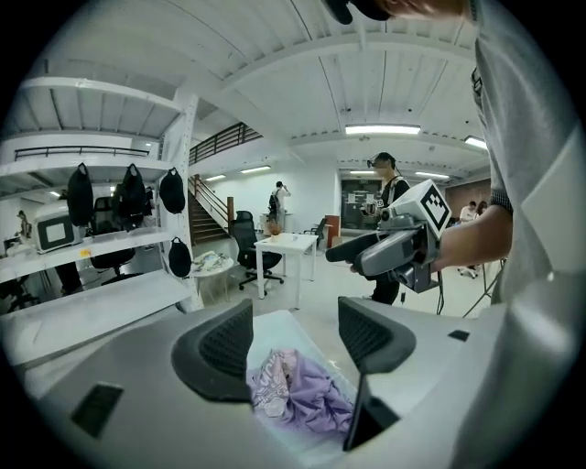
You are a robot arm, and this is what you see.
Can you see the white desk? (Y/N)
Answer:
Y.
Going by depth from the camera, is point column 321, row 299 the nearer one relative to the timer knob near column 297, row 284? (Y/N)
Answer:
Timer knob not found.
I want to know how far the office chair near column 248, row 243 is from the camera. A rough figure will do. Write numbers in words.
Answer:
One hundred ninety-eight centimetres.
